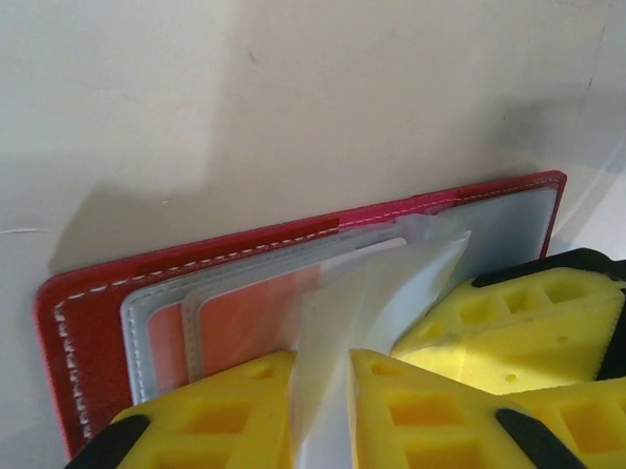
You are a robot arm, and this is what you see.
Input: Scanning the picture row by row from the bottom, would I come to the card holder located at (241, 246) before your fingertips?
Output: no
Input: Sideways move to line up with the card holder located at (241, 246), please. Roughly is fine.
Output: 16 mm to the left
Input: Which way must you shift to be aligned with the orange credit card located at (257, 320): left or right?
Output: left
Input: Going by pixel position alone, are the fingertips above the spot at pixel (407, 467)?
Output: yes
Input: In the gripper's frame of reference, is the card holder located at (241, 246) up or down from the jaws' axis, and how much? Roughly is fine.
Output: 32 mm up
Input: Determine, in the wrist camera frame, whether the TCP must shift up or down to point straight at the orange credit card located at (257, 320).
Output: up
